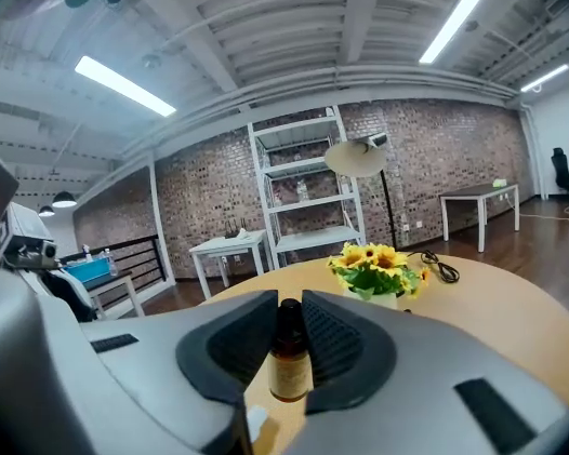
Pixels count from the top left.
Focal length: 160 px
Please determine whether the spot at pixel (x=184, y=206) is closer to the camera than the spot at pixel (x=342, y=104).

No

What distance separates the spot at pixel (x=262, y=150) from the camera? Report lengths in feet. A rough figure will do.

7

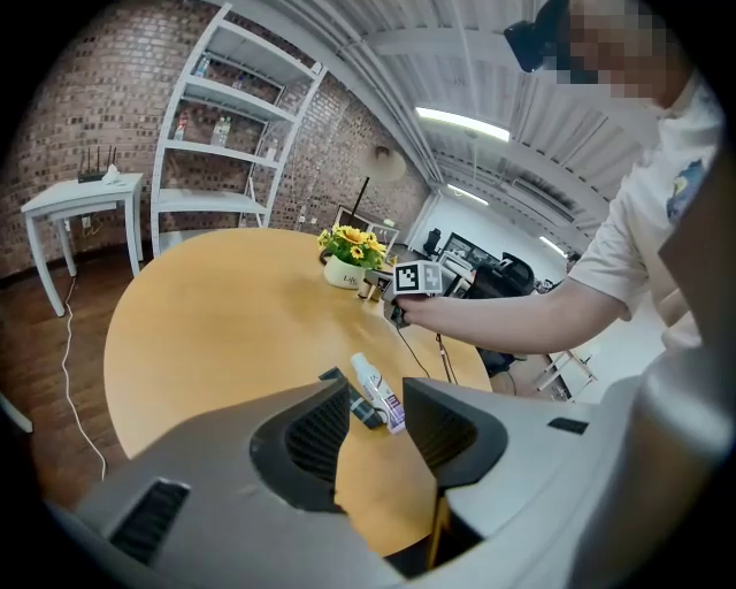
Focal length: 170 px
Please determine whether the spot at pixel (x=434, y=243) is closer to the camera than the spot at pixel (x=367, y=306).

No

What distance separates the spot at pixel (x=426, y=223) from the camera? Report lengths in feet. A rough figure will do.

19

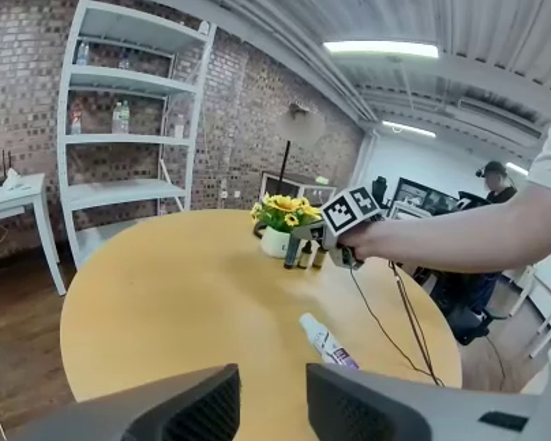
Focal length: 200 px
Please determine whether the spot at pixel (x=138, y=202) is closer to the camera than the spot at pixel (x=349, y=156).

Yes

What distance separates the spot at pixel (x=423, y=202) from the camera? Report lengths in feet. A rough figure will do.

16

